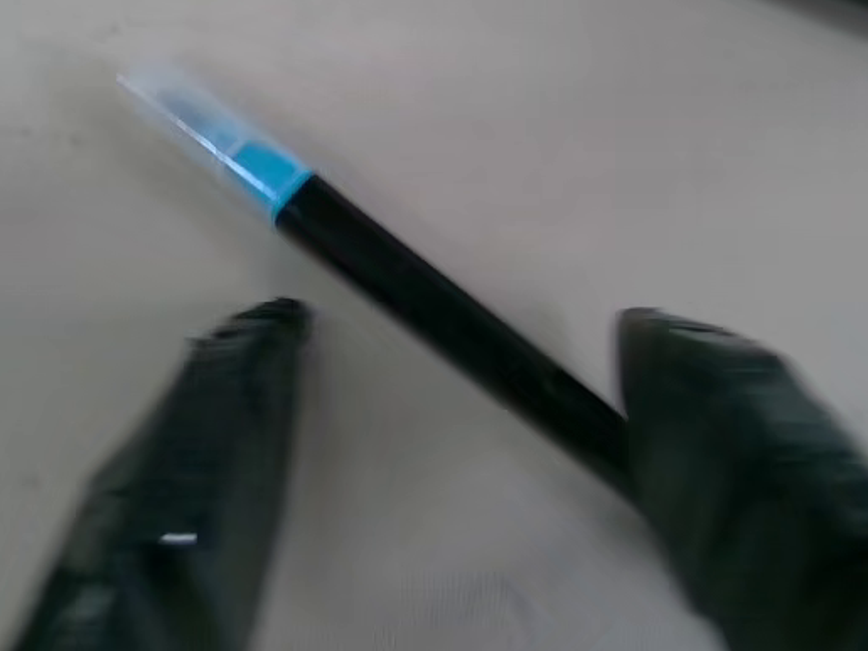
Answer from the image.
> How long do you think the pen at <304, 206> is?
About 97 millimeters
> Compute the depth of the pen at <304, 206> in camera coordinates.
About 102 millimeters
